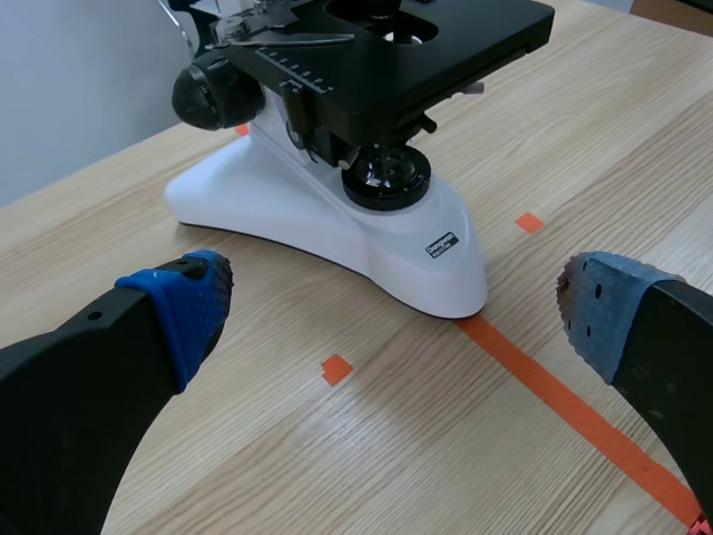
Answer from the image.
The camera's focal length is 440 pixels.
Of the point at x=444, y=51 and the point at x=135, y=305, the point at x=444, y=51 is lower.
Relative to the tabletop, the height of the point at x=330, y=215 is 0.062 metres.
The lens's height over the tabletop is 0.289 metres.
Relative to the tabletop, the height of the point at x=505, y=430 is 0.000 metres.
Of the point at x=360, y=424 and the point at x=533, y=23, the point at x=360, y=424 is lower.
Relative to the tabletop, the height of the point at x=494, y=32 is 0.186 metres.
